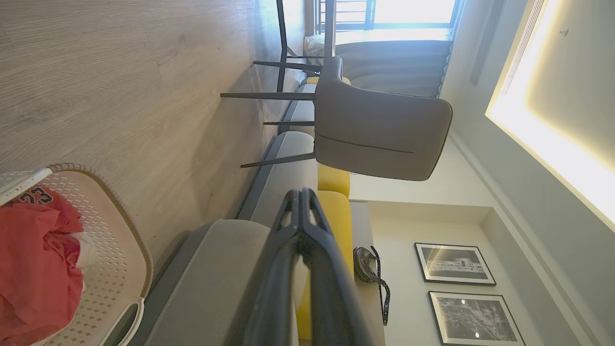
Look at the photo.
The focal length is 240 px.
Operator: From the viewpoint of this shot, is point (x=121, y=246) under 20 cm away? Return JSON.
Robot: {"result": false}
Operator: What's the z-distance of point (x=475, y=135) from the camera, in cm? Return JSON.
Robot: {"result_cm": 313.0}
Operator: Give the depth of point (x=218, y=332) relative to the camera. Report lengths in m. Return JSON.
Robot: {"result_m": 0.496}
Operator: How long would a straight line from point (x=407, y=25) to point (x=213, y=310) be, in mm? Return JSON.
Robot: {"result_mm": 4126}
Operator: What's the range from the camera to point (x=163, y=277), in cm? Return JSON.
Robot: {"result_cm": 62.1}
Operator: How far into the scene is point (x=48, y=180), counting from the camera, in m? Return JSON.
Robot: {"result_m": 0.325}
